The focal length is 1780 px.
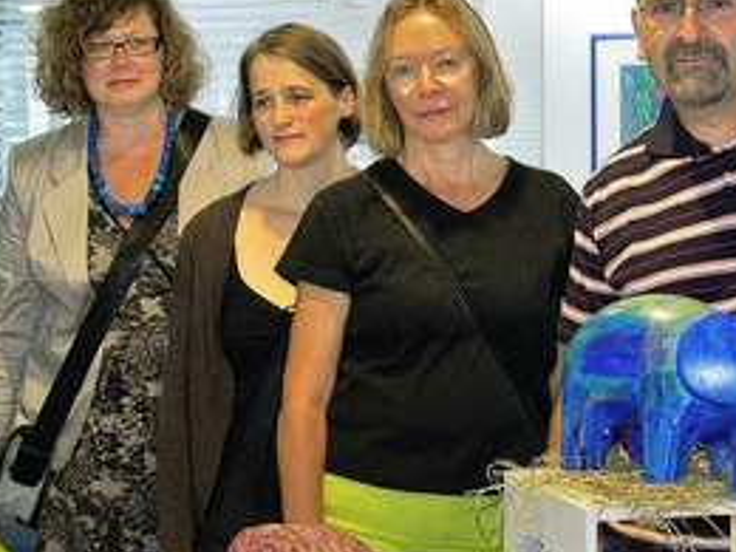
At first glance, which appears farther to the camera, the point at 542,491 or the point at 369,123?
the point at 369,123

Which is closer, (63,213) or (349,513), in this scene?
(349,513)

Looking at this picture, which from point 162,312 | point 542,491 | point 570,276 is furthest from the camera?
point 162,312

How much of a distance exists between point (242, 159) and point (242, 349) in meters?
0.48

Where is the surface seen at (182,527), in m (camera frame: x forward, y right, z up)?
(3.08, -0.32, -0.43)

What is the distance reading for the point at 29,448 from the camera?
129 inches

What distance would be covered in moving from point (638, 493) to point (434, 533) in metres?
0.93

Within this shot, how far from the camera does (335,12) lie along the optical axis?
26.6ft

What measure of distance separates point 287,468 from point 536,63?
19.4 feet

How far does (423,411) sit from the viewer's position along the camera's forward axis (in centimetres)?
277

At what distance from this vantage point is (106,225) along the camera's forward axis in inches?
130

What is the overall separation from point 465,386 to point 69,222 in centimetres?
94

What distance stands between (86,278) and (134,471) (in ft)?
1.19

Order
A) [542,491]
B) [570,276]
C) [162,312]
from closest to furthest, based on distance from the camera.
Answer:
[542,491] → [570,276] → [162,312]

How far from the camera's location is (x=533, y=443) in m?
2.77

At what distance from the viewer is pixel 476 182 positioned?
2868 mm

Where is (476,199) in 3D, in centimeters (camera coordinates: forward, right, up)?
(285, 18, 12)

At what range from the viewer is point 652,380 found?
1932mm

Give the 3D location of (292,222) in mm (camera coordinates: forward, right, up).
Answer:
(3139, -131, 94)

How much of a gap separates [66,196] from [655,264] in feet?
4.10

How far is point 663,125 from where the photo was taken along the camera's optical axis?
8.65 ft

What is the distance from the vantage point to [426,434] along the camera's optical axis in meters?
2.76

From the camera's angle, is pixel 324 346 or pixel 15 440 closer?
pixel 324 346
